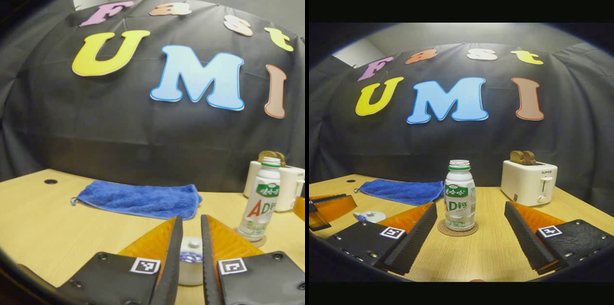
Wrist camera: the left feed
What depth would a depth sensor at the camera report for the spot at pixel [220, 49]? A rough figure will do.
It's 595 mm away.
Checking: how far is the spot at pixel [104, 100] from my camera right now? A rough figure will do.
It's roughly 641 mm from the lens.
Work out how far the spot at pixel [151, 120] is from the camera's viewpoint. A rough figure will do.
Approximately 638 mm.
From this vantage point, how far off is the spot at pixel [277, 128]? A rough figure will do.
607 mm or so.
Checking: how far is the spot at pixel [211, 125] from my camera right now? A rough figure will do.
Maybe 621 mm.
More than 1000 mm between the camera and the spot at pixel [121, 110]?
Nope.
